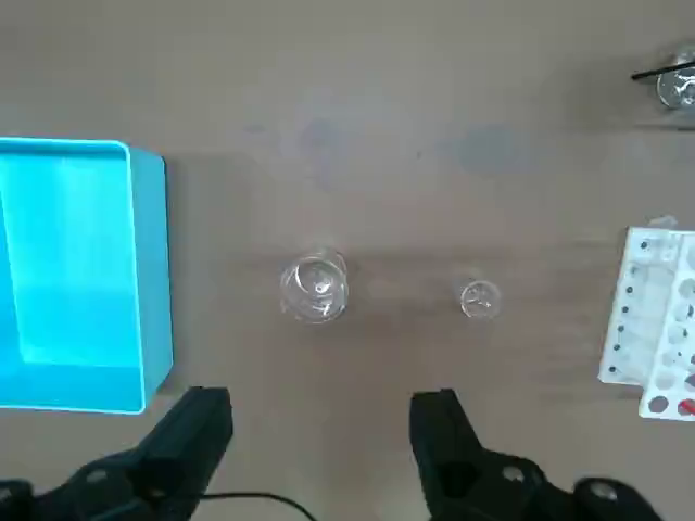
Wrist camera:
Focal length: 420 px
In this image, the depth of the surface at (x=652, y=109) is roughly 20.5 inches.
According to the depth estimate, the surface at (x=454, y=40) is 20.0 inches from the camera.
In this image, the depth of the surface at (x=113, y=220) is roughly 22.0 inches.
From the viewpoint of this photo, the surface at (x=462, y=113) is 20.7 inches away.
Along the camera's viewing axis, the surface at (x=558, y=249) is 21.9 inches out.
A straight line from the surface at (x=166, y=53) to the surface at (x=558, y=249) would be 22.1 inches long.
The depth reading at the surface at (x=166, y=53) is 20.3 inches.
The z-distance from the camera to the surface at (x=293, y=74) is 20.4 inches.
